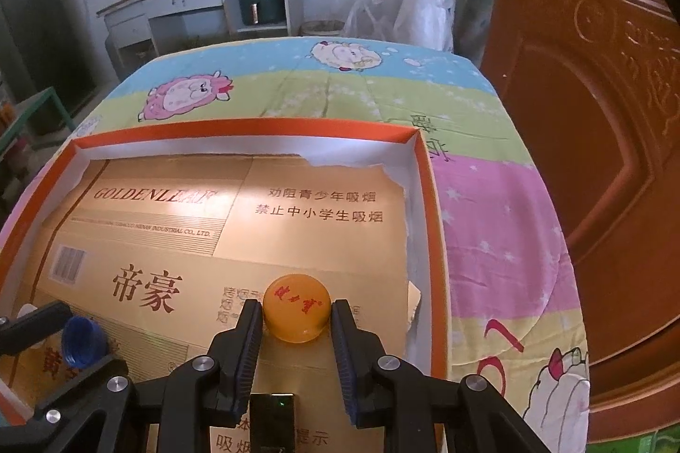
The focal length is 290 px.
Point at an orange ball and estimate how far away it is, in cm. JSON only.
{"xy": [297, 308], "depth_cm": 11.8}
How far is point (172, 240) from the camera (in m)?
0.162
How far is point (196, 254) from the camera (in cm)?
15.4
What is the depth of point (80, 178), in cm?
21.6
